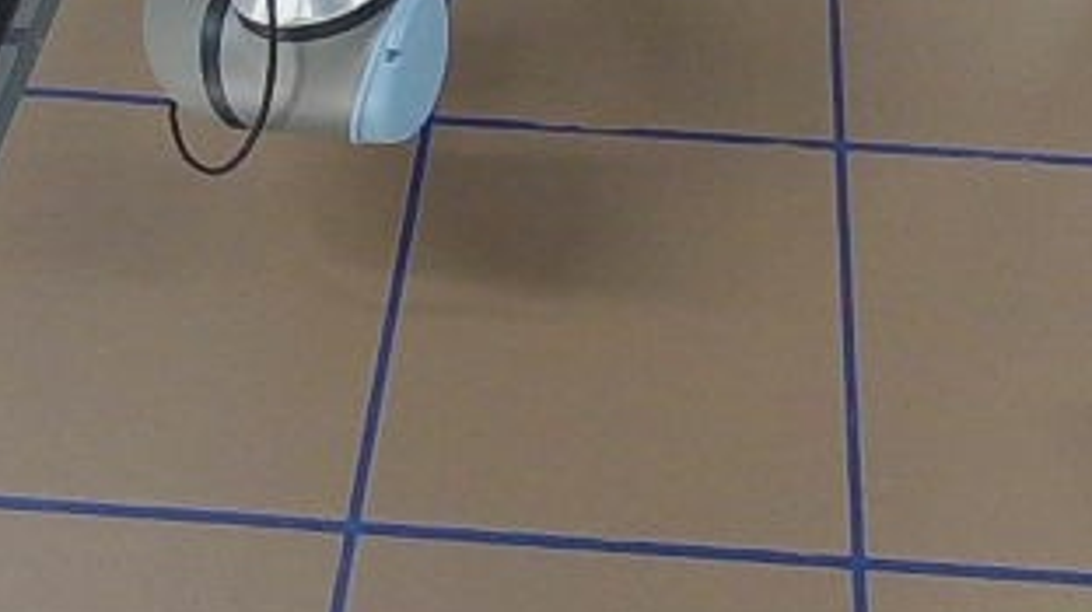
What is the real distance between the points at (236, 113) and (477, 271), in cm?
31.1
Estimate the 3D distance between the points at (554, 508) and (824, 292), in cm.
30.9
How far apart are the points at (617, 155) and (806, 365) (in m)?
0.27
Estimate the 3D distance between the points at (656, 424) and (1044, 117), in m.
0.51
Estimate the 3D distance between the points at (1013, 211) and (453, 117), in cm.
53.6
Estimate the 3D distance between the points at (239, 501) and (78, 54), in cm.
52.0
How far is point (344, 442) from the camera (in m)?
1.06
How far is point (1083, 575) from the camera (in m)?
1.00
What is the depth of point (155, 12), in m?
0.93
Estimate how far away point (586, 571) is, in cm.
100.3
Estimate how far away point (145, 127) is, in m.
1.24
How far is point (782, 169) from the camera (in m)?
1.22
